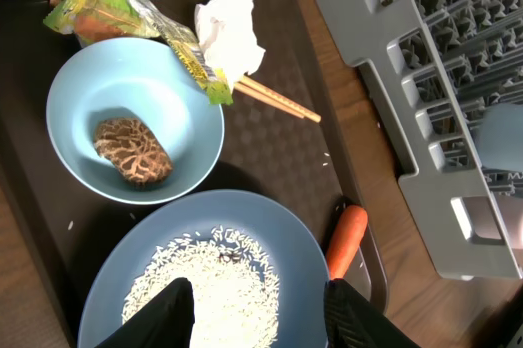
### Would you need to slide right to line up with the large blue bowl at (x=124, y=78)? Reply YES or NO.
NO.

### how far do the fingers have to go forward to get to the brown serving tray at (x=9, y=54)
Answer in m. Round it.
Approx. 0.18 metres.

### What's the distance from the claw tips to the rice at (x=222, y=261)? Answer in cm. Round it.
Approx. 21 centimetres.

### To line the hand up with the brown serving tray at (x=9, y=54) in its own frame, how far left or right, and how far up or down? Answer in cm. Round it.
Left: 19 centimetres; up: 5 centimetres.

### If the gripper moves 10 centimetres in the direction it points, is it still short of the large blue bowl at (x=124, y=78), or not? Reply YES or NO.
YES.

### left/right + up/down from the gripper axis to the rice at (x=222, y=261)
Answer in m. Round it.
Left: 0.04 metres; down: 0.12 metres.

